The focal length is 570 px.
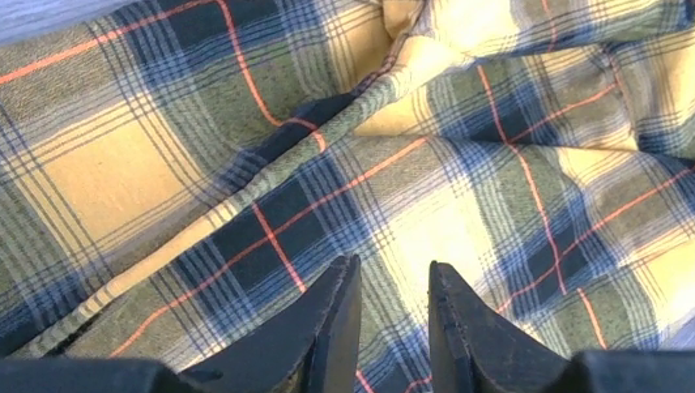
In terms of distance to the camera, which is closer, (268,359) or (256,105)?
(268,359)

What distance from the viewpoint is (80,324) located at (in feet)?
0.694

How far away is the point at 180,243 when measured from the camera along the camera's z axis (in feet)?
0.699

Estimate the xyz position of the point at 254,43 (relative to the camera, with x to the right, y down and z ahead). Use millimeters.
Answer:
(-38, -63, 239)

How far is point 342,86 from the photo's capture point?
0.875 feet

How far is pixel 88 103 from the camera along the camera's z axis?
0.214 meters

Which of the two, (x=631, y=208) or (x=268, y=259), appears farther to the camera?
(x=631, y=208)

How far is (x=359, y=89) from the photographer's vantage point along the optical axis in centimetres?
23.3

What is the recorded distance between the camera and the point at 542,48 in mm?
270

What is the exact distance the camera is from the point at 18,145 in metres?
0.205

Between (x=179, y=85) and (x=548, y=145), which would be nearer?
(x=179, y=85)

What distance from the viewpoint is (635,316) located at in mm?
320

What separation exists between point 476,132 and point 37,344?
0.223 metres

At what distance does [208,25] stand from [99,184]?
0.242 ft

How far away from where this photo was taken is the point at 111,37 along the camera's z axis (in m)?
0.211

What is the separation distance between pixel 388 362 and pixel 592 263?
0.461ft

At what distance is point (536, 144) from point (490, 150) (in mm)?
60

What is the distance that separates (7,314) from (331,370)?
167 millimetres

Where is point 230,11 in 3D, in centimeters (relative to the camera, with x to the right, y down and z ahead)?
(-4.6, -7.3, 22.9)

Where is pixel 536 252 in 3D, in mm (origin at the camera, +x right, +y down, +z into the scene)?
(102, 30, 295)

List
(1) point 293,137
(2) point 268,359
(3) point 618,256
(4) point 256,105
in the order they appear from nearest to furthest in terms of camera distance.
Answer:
(2) point 268,359, (1) point 293,137, (4) point 256,105, (3) point 618,256

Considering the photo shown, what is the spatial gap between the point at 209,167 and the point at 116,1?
0.076 meters

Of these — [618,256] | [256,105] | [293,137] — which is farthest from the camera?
[618,256]
